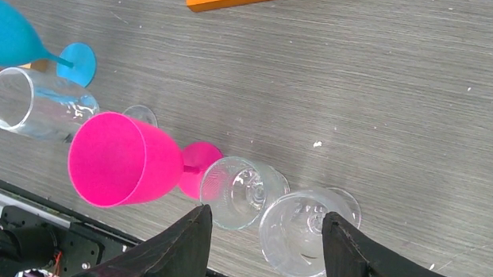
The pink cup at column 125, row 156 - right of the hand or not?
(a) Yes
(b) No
(b) No
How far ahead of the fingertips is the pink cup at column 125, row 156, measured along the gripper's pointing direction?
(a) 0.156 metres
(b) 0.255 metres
(a) 0.156 metres
